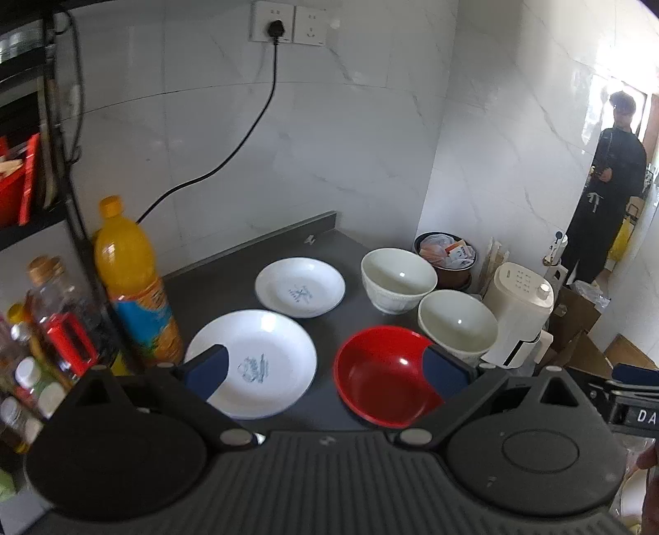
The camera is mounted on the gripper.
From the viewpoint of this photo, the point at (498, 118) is 86.5 centimeters away.
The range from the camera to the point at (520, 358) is 76.0 centimeters.
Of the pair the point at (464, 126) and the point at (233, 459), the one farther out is the point at (464, 126).
